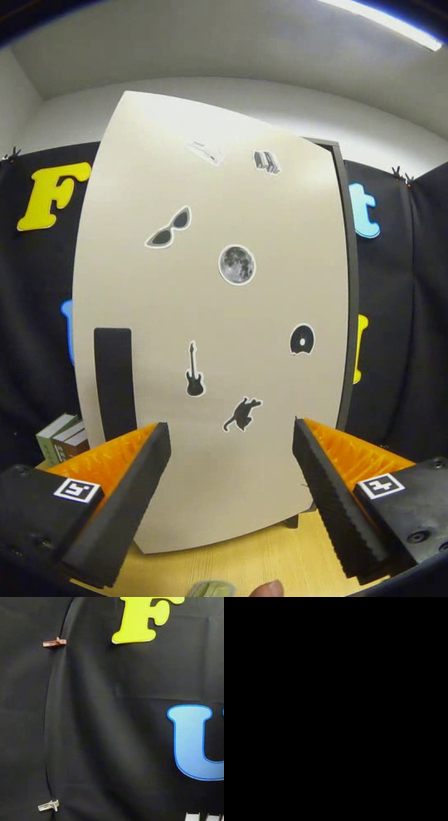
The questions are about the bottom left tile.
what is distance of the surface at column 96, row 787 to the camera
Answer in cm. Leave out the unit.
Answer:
85.4
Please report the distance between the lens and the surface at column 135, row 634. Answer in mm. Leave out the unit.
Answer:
875
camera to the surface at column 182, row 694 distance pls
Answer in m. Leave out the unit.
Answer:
0.787
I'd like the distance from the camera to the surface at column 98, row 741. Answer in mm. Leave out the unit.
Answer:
854
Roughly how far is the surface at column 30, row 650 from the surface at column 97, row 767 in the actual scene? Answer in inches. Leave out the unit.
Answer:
23.0
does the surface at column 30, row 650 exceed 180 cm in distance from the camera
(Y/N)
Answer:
N
